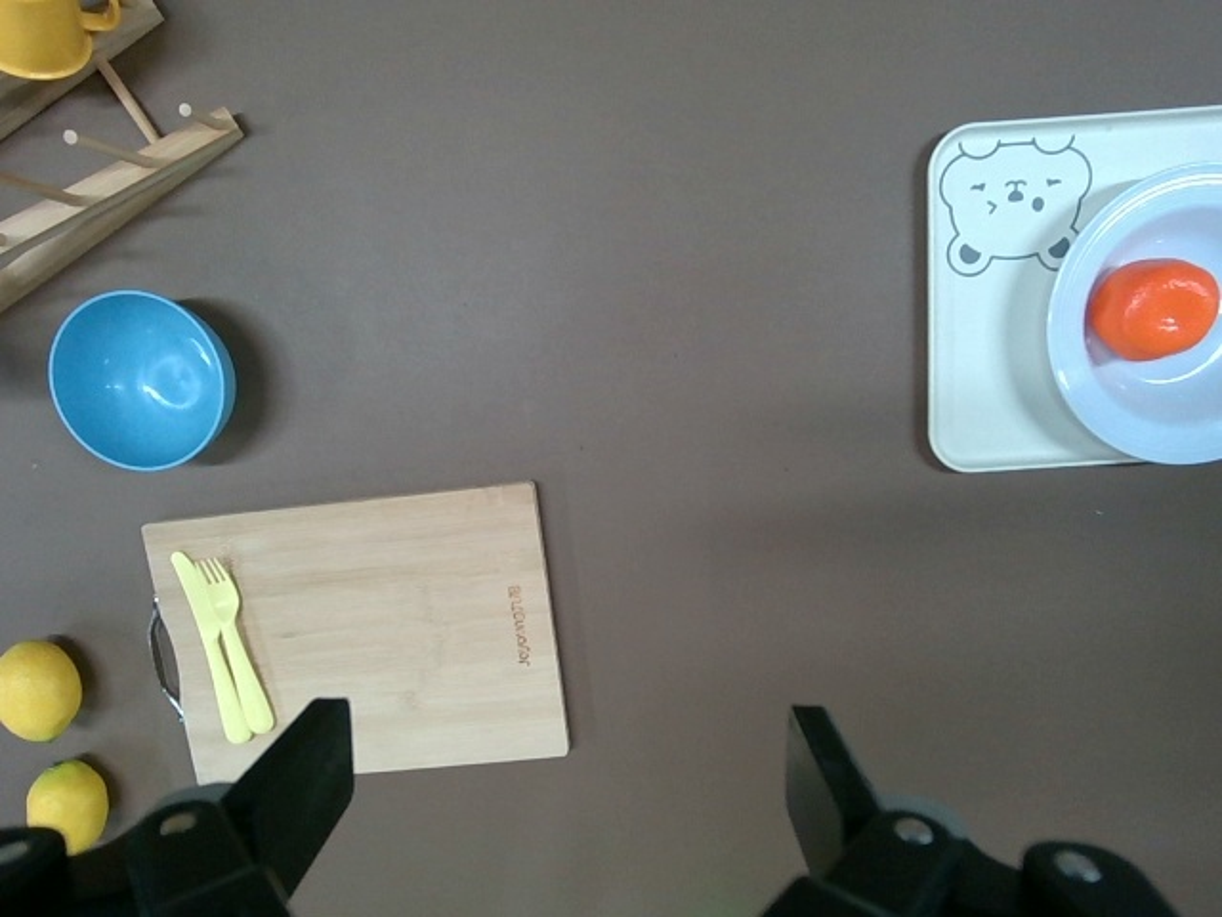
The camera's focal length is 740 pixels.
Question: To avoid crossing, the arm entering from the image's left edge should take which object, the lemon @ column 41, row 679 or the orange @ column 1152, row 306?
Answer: The lemon

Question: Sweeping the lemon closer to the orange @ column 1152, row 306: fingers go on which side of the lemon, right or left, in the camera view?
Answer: Left

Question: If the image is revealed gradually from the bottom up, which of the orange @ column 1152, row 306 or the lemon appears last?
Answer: The orange

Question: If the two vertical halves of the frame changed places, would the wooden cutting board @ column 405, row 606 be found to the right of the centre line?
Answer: Yes

